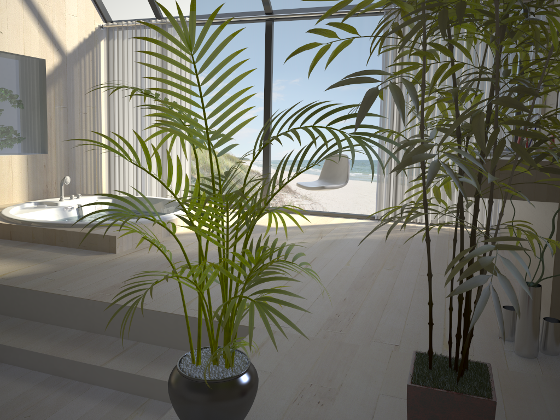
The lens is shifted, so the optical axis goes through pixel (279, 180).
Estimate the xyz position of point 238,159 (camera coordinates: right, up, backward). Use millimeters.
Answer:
(-1300, 678, -15242)

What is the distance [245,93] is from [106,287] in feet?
42.2

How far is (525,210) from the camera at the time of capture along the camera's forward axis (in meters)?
2.94

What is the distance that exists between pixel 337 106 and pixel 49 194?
36.7 ft

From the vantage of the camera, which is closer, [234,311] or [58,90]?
[234,311]

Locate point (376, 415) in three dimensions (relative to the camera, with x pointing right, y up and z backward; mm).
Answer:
(300, -730, -1504)

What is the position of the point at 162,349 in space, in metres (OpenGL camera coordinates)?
(-0.56, -0.80, -2.31)

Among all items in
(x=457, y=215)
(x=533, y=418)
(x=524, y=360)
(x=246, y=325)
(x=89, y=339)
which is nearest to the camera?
(x=457, y=215)

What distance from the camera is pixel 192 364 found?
1.37m

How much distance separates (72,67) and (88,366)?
405cm

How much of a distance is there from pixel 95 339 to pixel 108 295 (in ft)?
0.78

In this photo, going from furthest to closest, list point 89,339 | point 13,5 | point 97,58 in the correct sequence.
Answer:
point 97,58 → point 13,5 → point 89,339

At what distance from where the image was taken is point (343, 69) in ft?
49.3

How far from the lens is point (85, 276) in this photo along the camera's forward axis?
9.30 feet

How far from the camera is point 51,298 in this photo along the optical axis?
100 inches

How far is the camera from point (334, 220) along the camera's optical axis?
4.89m

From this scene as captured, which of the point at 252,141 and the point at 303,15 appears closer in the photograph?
the point at 303,15

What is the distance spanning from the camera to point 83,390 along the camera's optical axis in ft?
6.90

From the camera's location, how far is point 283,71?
49.7ft

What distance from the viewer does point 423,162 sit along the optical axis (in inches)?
44.2

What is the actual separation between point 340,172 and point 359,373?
301cm

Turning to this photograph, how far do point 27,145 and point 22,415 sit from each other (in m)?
3.58

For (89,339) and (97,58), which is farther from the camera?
(97,58)
